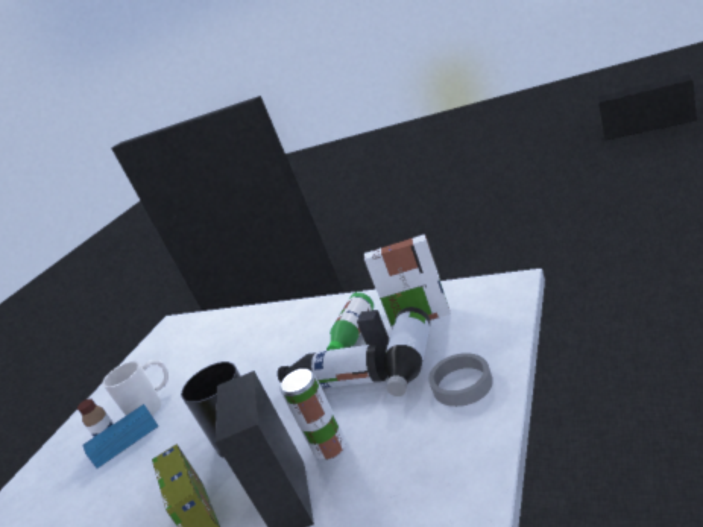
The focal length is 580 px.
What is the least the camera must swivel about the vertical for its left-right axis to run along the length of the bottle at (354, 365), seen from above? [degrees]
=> 14
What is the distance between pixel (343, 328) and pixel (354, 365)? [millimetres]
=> 125
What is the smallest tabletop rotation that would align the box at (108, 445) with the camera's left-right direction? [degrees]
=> 36
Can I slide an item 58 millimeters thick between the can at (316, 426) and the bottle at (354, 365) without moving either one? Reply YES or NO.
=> YES
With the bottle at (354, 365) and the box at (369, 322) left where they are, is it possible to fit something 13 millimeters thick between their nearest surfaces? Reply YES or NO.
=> YES
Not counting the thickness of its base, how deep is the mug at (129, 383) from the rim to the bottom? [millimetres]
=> 88
